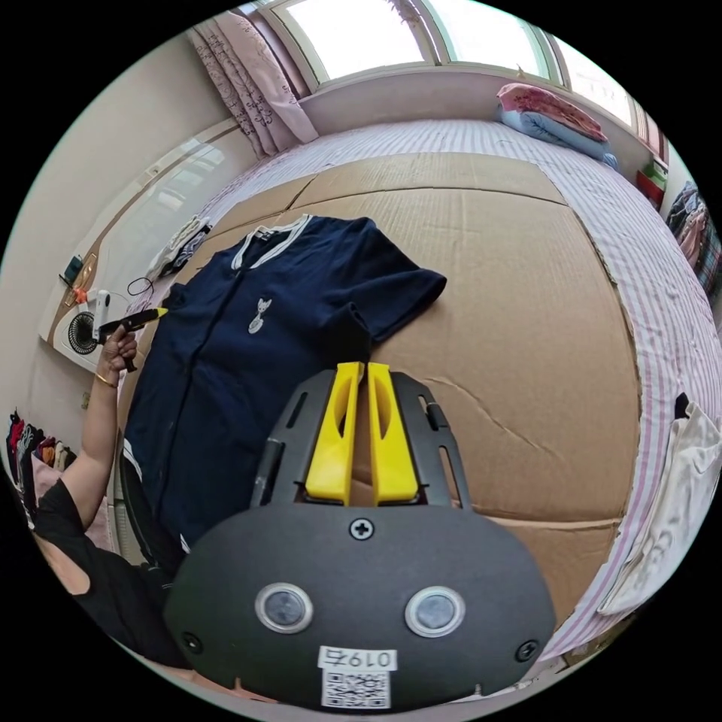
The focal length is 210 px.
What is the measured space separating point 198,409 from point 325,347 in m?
0.266

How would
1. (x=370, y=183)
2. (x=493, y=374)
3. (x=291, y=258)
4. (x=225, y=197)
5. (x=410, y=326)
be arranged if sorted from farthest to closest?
1. (x=225, y=197)
2. (x=370, y=183)
3. (x=291, y=258)
4. (x=410, y=326)
5. (x=493, y=374)

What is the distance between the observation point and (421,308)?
0.254m

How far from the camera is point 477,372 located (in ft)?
0.686

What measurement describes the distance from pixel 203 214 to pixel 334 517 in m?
1.917

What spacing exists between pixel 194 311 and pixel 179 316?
94 millimetres

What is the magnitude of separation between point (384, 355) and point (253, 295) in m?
0.300

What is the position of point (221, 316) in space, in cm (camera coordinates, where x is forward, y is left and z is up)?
(38.1, 29.6, 10.8)

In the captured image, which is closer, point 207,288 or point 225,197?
point 207,288

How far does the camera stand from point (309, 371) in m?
0.259

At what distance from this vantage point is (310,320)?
295 millimetres

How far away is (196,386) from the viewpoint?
0.325 meters

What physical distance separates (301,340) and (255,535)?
265mm

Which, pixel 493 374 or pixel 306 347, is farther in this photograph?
pixel 306 347

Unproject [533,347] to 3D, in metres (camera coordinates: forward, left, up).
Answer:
(0.196, -0.196, 0.023)

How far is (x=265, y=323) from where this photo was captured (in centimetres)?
32.9

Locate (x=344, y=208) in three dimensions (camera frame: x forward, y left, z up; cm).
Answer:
(43.2, 4.5, 38.7)

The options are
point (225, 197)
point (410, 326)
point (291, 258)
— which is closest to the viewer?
point (410, 326)

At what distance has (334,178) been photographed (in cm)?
54.3

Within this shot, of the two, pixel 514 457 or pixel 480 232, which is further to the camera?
pixel 480 232

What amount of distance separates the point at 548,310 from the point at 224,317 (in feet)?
1.799

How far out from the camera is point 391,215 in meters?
0.365

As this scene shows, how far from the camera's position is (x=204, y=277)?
52.4 cm
